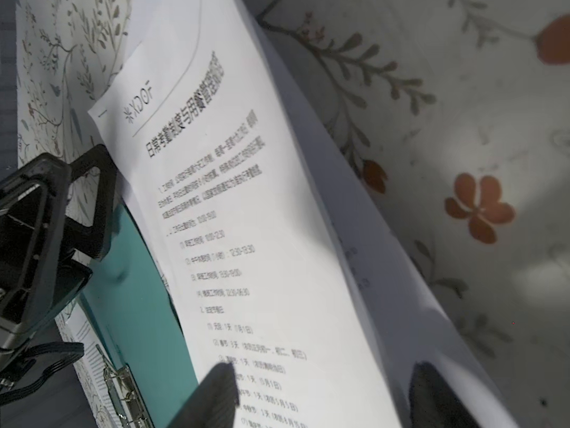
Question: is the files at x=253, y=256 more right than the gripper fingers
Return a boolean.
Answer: false

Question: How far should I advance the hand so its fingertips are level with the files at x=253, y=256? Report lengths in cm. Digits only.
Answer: 5.4

